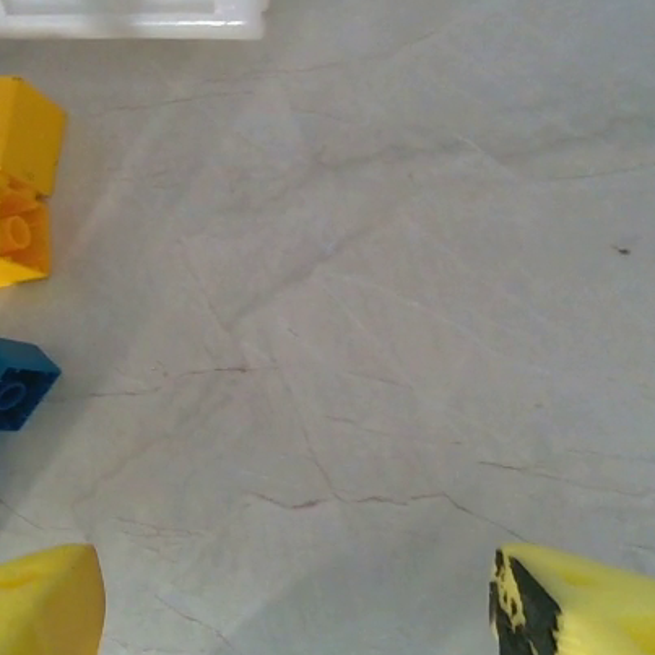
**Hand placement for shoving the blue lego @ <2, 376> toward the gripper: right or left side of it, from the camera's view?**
left

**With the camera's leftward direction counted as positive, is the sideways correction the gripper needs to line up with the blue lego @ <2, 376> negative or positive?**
positive

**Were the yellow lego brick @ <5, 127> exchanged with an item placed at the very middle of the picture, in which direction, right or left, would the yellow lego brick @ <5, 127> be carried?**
right

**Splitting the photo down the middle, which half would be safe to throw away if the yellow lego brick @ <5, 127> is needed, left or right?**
right

